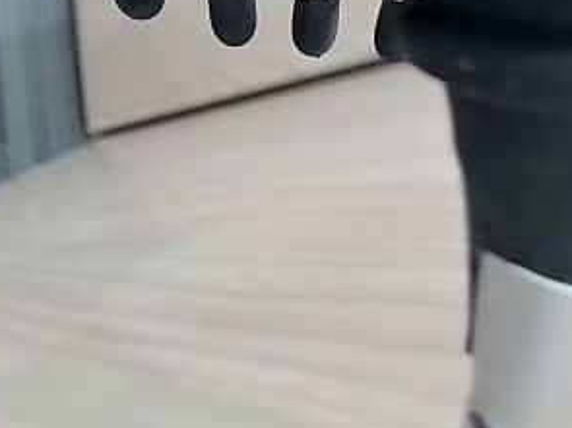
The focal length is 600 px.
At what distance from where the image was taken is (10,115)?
0.762 m

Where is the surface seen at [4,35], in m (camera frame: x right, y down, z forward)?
(-0.357, -0.227, 0.758)

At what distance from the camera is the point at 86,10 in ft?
2.660

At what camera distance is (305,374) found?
0.175m

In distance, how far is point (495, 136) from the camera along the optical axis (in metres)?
0.073

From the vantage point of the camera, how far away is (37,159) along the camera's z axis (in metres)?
0.784

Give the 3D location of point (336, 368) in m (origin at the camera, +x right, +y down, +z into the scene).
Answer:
(0.014, 0.044, 0.173)

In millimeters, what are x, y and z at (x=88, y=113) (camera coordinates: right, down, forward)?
(-281, -144, 853)

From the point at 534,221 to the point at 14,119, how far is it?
795 mm

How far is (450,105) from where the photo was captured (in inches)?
3.08

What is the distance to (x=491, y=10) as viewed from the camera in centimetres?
6.6

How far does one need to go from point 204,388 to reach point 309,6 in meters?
0.119

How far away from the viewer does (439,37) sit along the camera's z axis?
7.1 cm

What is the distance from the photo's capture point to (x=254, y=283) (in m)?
0.239
